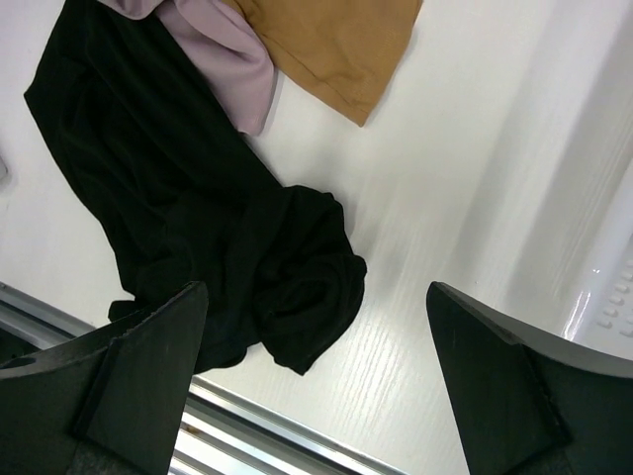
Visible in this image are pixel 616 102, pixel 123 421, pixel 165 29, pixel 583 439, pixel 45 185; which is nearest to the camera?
pixel 583 439

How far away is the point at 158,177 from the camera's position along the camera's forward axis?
1.067 feet

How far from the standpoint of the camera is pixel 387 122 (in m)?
0.316

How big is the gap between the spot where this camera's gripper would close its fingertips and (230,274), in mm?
157

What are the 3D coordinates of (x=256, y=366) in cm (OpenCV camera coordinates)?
(-5.7, 11.2, 34.8)

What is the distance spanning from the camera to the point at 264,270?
290mm

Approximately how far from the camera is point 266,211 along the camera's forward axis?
29.3 cm

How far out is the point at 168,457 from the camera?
4.49 inches

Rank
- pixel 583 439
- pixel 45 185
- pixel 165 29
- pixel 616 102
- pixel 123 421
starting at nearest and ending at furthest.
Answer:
pixel 583 439
pixel 123 421
pixel 616 102
pixel 165 29
pixel 45 185

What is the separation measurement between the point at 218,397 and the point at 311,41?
324 mm

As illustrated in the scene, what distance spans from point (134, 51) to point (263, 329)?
25.7 centimetres

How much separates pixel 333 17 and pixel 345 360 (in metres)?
0.281

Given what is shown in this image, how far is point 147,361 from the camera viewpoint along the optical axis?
3.92 inches

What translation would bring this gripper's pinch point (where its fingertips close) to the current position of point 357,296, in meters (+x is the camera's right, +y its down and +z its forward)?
(0.029, 0.021, 0.136)

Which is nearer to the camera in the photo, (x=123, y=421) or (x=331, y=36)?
(x=123, y=421)

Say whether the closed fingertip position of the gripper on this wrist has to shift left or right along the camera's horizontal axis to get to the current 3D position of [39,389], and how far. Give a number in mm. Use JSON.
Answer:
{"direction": "left", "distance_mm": 43}

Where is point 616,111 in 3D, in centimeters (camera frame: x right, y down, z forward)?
(21.7, -9.6, 28.1)

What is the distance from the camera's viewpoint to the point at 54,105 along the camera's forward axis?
360 mm

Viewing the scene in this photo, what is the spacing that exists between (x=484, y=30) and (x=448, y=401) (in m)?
0.296

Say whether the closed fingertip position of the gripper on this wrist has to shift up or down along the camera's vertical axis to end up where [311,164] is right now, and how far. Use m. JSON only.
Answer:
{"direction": "up", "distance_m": 0.085}

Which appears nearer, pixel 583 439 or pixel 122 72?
pixel 583 439

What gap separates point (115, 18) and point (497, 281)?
38.3 centimetres

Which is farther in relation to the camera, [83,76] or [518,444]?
[83,76]

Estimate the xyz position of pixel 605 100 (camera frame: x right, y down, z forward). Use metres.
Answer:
(0.210, -0.104, 0.282)

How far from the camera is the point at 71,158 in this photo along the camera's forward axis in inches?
14.08

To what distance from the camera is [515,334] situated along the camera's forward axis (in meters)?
0.093

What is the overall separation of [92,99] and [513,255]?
1.229 ft
